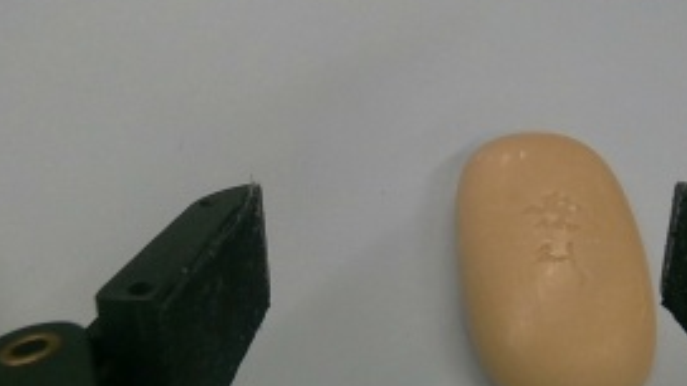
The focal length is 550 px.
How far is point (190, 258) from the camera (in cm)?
7.3
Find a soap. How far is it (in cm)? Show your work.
Location: (551, 258)
Edge pixels: (460, 288), (644, 256)
Size in pixels = sqrt((644 - 460)^2 + (288 - 256)^2) = 187 px
Real size: about 5.6 cm
Distance from the camera = focal length * real size / size in pixels = 550 * 5.6 / 187 = 16.5 cm
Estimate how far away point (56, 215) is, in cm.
19.3
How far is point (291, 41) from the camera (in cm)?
23.9
